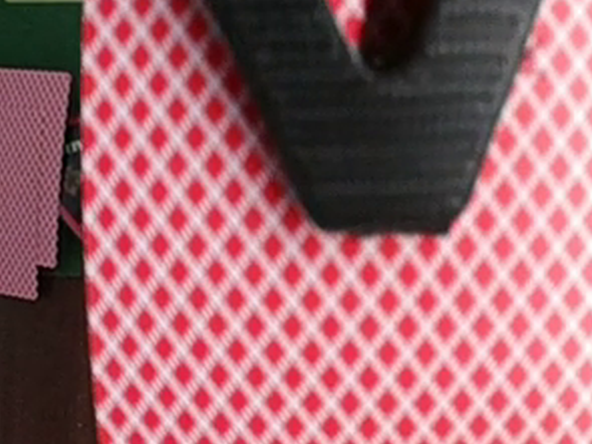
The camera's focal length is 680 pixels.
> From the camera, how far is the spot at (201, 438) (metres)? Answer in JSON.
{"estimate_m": 0.070}
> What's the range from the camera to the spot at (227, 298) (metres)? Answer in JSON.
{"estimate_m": 0.068}
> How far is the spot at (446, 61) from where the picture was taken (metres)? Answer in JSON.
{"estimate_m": 0.056}
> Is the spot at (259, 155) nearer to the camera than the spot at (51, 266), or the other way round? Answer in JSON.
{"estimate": "spot at (259, 155)"}
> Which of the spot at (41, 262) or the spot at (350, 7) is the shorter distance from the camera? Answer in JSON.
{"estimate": "spot at (350, 7)"}
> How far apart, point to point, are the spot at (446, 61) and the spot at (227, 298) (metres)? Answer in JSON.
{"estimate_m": 0.032}
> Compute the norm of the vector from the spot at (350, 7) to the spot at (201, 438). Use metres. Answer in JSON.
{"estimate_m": 0.047}
